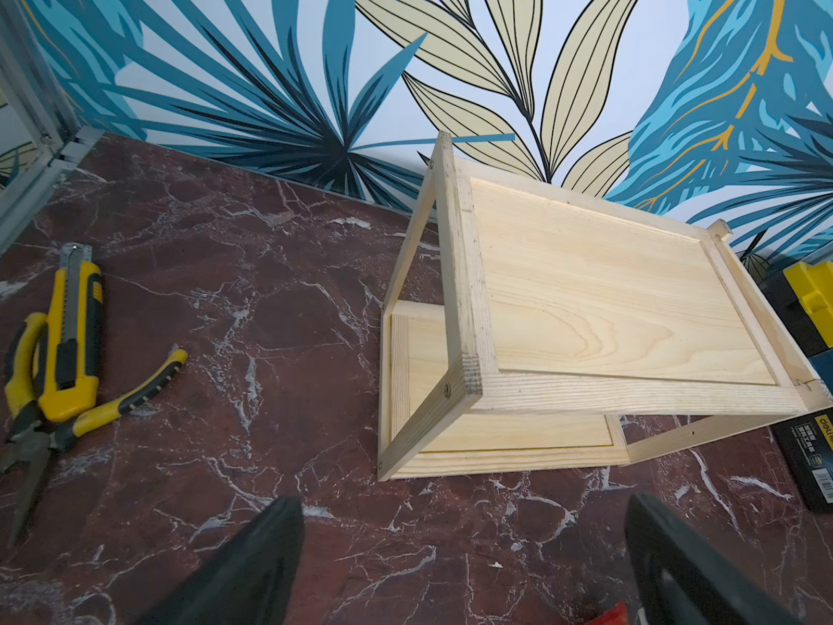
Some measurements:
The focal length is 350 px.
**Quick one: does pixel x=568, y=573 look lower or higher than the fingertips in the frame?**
Lower

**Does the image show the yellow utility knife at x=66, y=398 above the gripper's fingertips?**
Yes

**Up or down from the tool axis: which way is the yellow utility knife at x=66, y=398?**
Down

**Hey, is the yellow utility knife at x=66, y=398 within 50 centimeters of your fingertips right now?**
Yes

